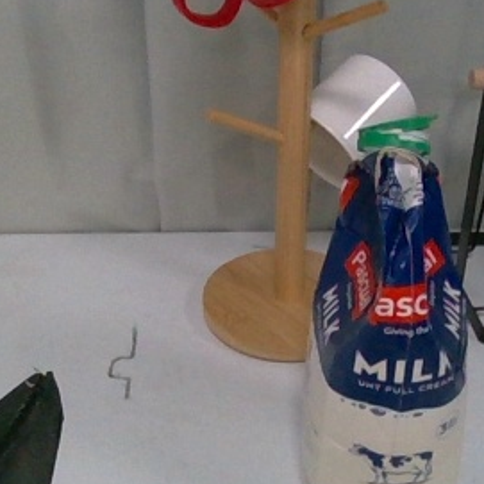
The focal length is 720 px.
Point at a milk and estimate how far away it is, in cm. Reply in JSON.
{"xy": [392, 363], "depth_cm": 28.0}
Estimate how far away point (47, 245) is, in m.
0.608
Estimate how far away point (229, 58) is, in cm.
51.4
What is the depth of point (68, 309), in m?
0.532
